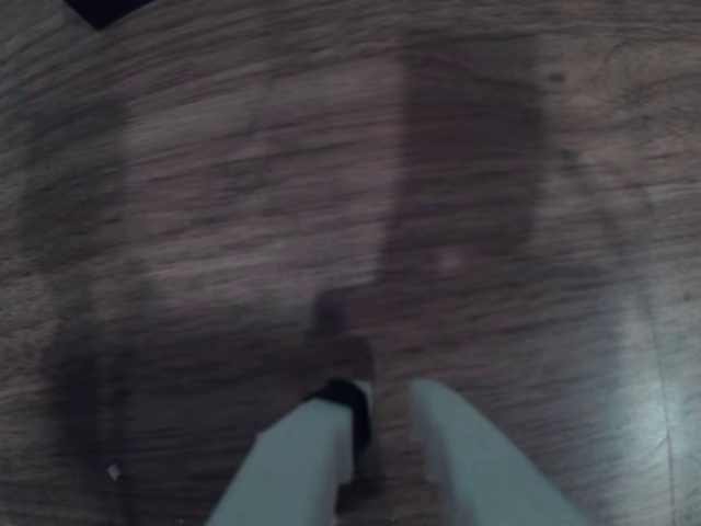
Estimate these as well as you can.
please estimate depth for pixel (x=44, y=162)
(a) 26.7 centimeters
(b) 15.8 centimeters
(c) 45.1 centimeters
b
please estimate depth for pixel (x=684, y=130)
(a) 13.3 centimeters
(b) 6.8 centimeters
a
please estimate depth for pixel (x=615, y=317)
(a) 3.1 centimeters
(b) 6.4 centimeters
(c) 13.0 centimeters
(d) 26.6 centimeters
c
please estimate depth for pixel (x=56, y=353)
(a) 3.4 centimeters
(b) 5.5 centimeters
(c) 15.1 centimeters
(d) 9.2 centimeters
c
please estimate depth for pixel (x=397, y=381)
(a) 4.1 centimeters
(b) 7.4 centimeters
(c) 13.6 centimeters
c
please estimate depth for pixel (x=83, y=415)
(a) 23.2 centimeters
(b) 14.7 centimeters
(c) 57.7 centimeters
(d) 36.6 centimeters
b
